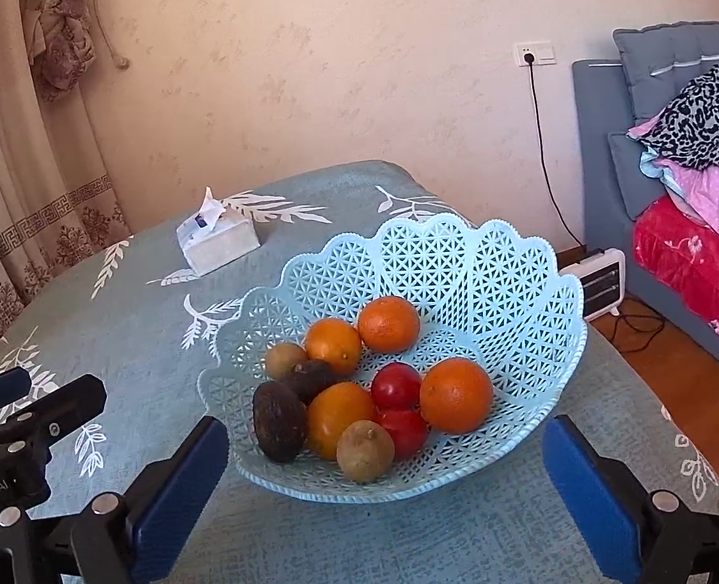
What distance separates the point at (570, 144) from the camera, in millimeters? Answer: 1318 mm
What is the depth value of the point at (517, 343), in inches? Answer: 8.4 in
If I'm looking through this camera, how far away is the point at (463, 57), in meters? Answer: 1.131 m
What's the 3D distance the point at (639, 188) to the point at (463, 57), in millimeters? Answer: 764 mm
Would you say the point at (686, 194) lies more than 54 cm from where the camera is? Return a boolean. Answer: true
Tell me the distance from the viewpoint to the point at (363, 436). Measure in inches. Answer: 6.5 in
